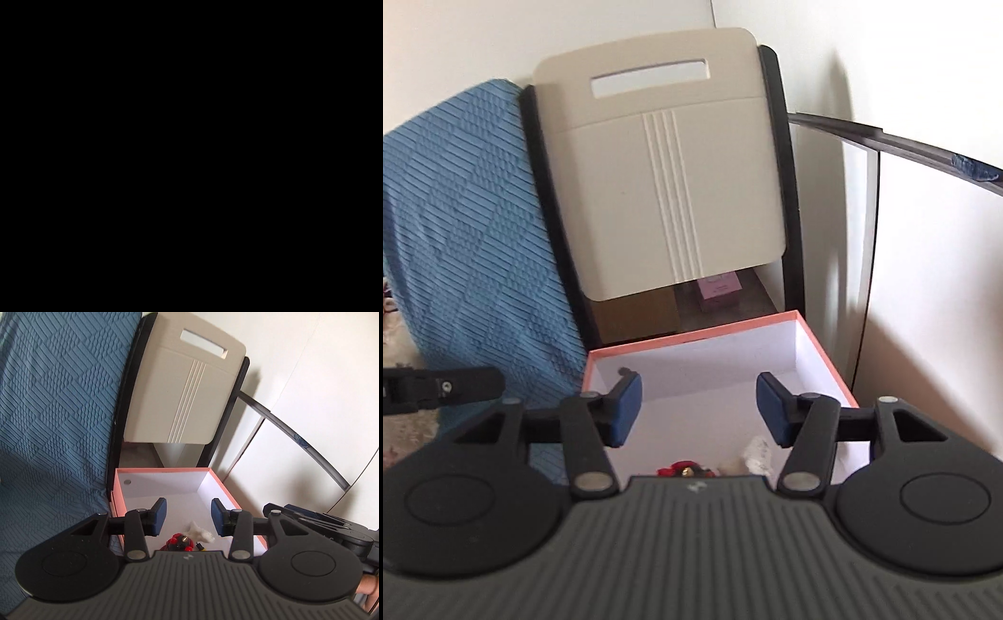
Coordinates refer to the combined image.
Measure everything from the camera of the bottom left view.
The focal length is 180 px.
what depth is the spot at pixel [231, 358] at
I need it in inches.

17.6

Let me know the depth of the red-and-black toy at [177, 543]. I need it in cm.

36.3

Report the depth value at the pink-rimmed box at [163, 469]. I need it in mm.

510

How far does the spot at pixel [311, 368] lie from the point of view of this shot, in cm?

40.7

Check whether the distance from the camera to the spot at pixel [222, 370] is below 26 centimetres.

Nope.

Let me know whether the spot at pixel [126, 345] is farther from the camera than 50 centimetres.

Nope.

